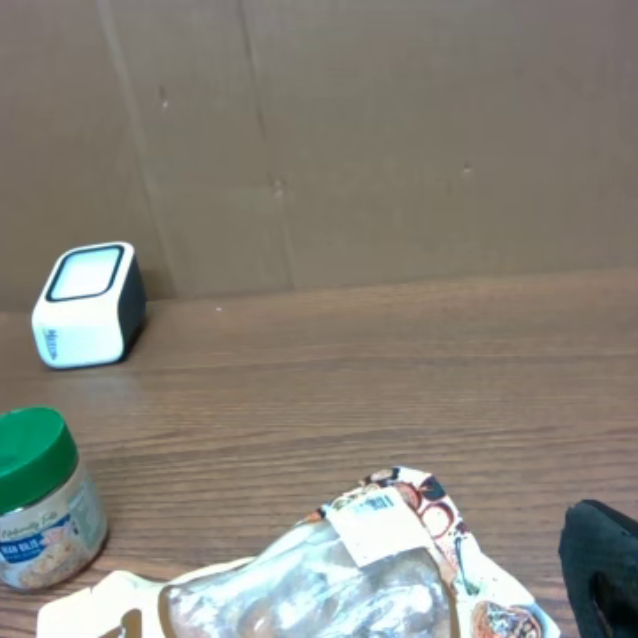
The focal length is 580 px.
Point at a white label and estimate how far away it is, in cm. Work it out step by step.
Location: (378, 525)
Opposite edges: (344, 545), (413, 512)
Apparent size = sqrt((413 - 344)**2 + (545 - 512)**2) = 76 px
Physical size ~ 3.8 cm
Depth = focal length * physical size / apparent size = 580 * 3.8 / 76 = 29.0 cm
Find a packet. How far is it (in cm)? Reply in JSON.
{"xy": [378, 569], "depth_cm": 26.1}
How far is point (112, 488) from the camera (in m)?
0.397
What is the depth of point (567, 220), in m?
0.554
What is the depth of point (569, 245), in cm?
56.4
